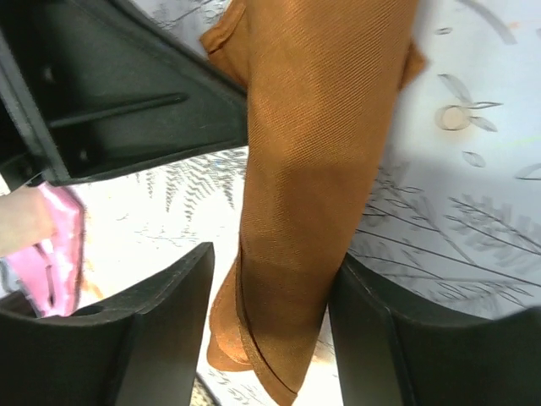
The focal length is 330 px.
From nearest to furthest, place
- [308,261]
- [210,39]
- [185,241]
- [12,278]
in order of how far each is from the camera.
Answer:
1. [308,261]
2. [210,39]
3. [185,241]
4. [12,278]

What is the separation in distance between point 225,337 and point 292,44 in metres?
0.12

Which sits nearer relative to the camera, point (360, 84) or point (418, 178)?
point (360, 84)

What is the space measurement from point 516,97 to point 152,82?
0.12m

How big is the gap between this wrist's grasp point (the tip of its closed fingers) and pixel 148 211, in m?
0.13

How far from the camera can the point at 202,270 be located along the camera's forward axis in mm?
124

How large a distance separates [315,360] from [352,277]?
0.358 ft

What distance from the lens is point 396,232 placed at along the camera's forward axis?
0.425 ft

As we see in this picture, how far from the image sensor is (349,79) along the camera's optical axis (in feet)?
0.28

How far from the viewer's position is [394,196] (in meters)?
0.12

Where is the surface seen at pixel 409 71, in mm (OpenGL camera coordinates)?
(44, 43, -105)

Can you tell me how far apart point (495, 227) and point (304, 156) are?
0.225ft

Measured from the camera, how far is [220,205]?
0.19m

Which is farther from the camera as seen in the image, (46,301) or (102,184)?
(46,301)

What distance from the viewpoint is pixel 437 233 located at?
0.12 m

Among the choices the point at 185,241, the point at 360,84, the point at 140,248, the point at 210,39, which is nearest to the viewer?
the point at 360,84

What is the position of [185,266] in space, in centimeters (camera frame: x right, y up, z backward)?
(-2.8, -2.0, -11.0)

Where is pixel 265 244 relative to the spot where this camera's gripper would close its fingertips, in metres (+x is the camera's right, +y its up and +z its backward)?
(-0.001, 0.006, 0.036)

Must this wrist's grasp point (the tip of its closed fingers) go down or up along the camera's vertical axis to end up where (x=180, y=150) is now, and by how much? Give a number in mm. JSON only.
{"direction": "up", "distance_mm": 42}

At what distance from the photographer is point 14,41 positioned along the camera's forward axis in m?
0.10

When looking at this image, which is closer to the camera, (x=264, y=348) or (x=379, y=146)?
(x=379, y=146)

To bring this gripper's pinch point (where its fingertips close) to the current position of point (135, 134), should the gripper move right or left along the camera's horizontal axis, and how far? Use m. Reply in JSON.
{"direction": "left", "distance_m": 0.051}

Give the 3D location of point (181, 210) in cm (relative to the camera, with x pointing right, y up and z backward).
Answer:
(-5.8, -0.2, -21.5)

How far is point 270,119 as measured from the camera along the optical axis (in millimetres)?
95

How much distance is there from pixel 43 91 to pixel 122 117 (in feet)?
0.08

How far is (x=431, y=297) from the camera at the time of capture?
0.13 metres
